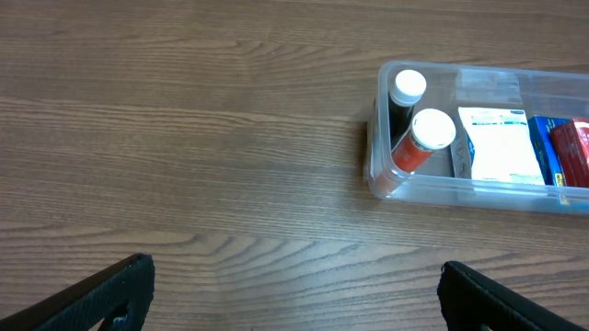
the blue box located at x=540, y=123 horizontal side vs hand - right
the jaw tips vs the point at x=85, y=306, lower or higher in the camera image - higher
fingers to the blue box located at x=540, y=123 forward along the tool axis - 26.7 centimetres
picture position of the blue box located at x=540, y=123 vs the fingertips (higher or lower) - higher
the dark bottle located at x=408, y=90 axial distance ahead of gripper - 20.9 centimetres
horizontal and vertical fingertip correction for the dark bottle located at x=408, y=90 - right by 10.5 centimetres; up by 1.4 centimetres
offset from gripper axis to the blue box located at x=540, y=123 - right by 29.0 centimetres; down by 3.6 centimetres
